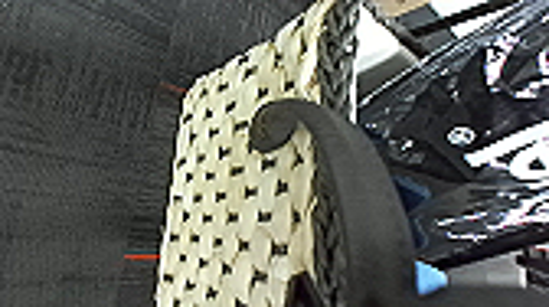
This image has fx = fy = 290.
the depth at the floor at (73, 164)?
18.6 in
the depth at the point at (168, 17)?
23.0 in
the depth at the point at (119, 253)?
20.2 in
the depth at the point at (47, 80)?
17.9 in
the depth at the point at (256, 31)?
28.7 in
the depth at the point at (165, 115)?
22.5 in
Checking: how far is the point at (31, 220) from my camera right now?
17.1 in
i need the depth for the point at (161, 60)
22.5 in
